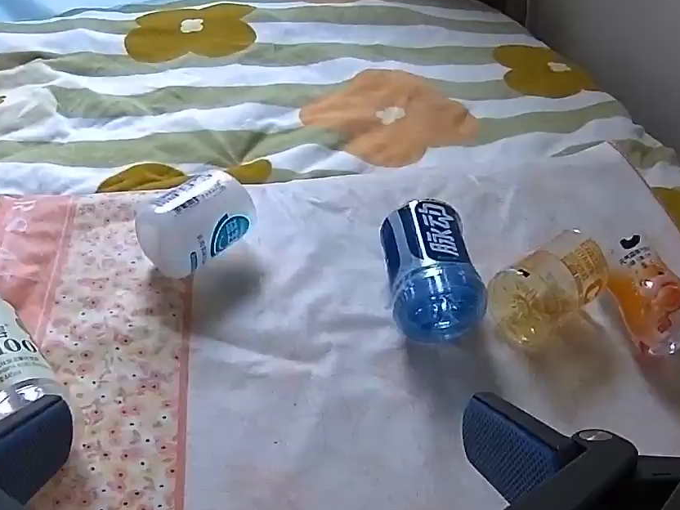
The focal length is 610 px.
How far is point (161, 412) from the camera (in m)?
0.377
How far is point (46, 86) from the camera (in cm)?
102.0
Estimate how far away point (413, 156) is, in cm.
87.1
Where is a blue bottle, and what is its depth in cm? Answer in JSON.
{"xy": [440, 297], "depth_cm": 38.3}
